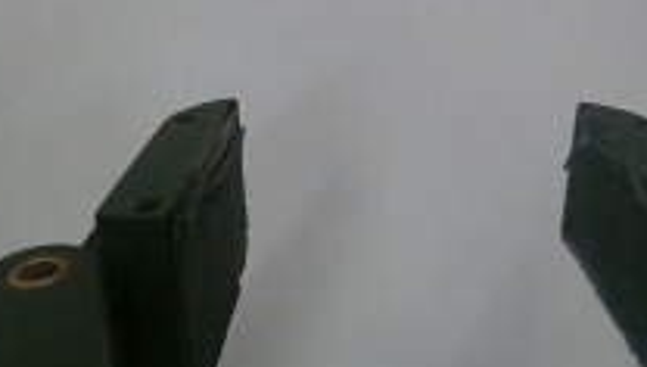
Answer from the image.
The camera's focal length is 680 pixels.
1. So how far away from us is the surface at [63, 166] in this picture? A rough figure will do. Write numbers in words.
six inches
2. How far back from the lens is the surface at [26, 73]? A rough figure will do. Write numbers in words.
six inches
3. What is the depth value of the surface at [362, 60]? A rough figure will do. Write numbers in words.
seven inches
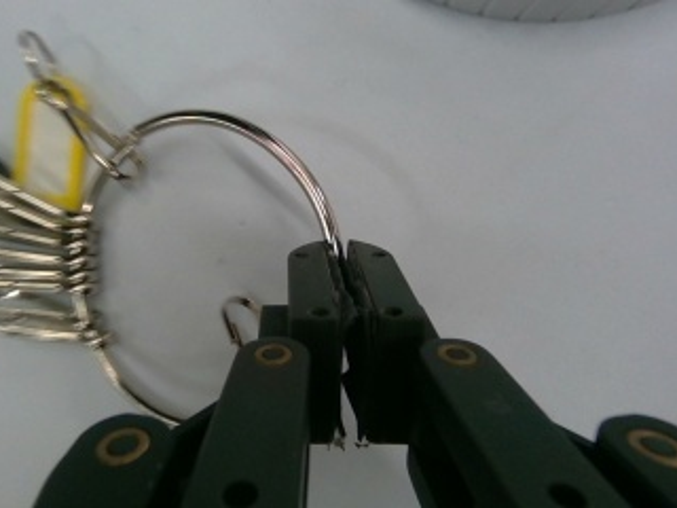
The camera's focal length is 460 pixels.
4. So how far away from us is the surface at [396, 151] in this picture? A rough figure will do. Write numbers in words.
five inches
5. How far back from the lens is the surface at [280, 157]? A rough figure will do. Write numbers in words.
five inches
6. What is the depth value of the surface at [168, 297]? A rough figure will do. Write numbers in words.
six inches
